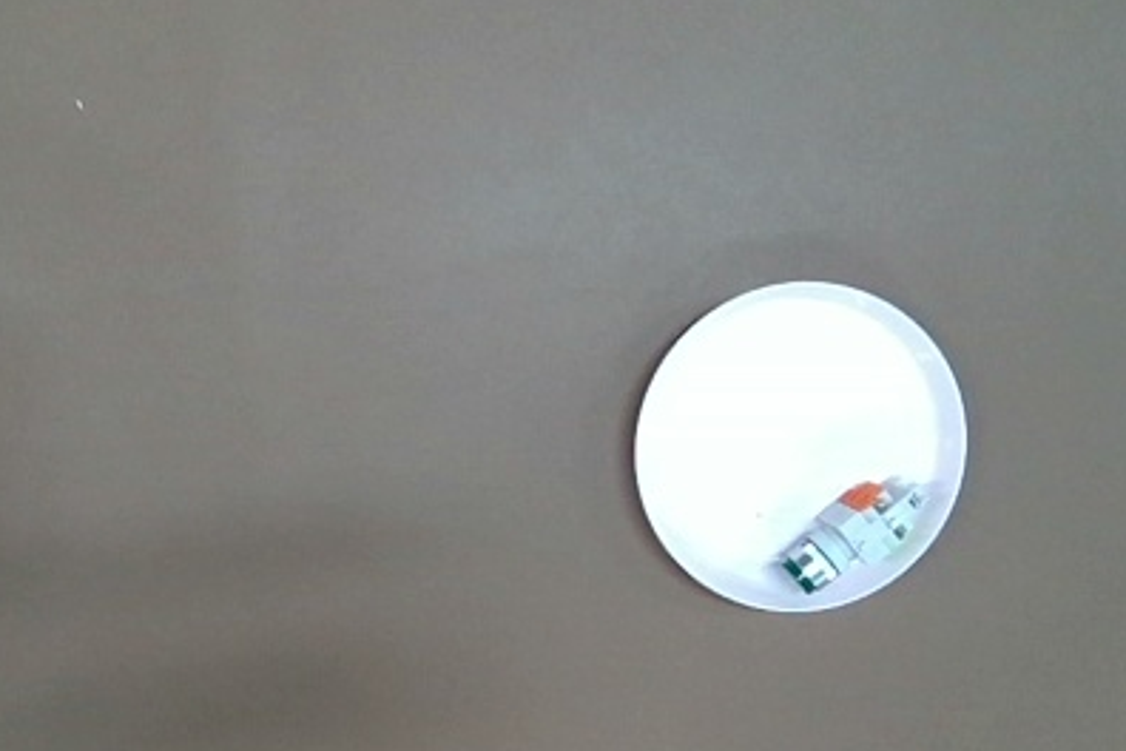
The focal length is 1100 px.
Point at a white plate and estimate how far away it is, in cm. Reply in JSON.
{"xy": [803, 391], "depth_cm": 61.8}
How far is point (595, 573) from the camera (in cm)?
63.9
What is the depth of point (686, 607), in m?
0.641
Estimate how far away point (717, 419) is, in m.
0.622
